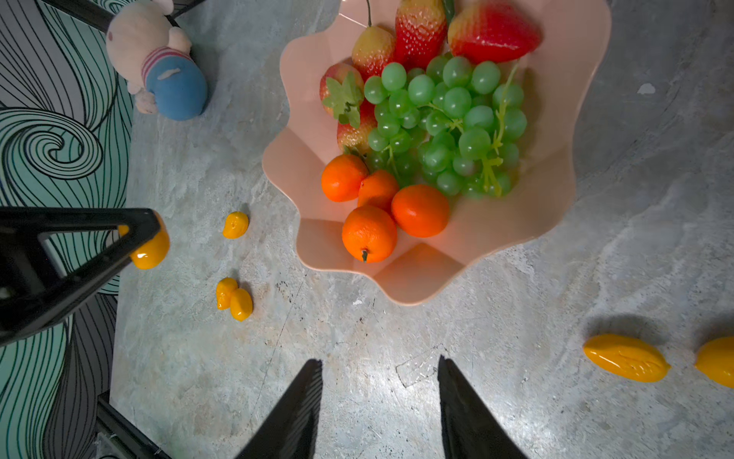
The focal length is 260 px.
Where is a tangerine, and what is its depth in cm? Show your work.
Location: (368, 230)
Endpoints: (344, 224), (396, 244)
Size in the image = √((396 - 344)² + (244 - 224)²) = 56 px
Real size ≈ 4.1 cm
Distance = focal length × real size / size in the image = 260 × 4.1 / 56 = 19.0 cm
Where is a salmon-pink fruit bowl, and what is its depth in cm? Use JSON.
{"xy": [490, 223], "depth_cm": 17.1}
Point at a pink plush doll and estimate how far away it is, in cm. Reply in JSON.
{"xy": [149, 46], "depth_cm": 37.0}
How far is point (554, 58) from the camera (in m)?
0.15
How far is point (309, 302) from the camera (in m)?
0.30
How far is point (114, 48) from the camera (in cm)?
37.0
